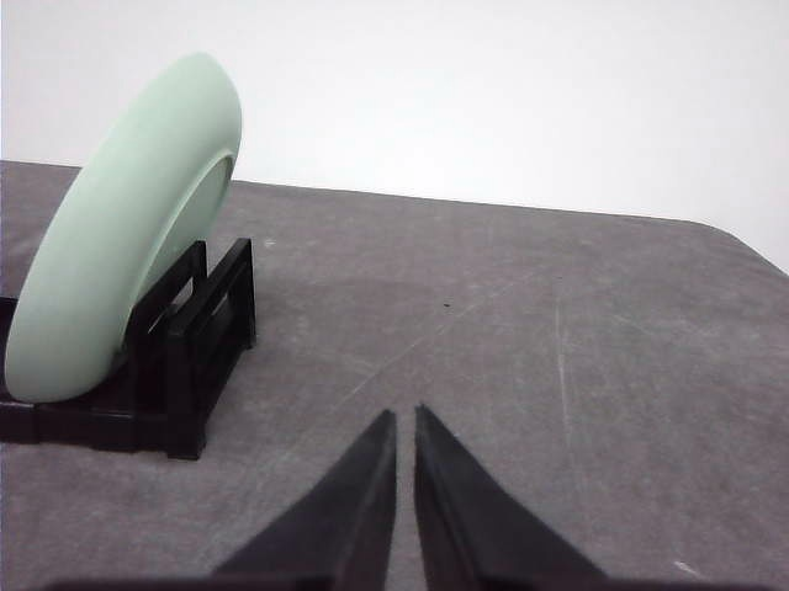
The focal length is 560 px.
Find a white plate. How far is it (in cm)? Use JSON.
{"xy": [146, 197], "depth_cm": 22.6}
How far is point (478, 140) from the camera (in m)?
0.701
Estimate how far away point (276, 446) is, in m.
0.306
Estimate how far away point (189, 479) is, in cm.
28.0
